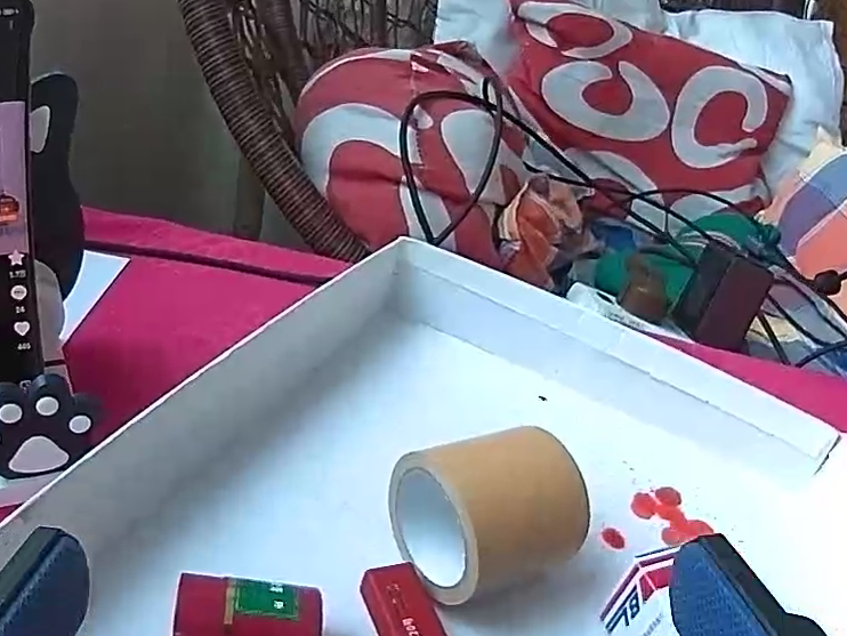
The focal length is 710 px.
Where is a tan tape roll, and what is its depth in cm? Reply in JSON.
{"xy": [485, 510], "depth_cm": 20.2}
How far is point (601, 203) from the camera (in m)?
0.72
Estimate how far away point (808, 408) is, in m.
0.38
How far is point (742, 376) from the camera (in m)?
0.39
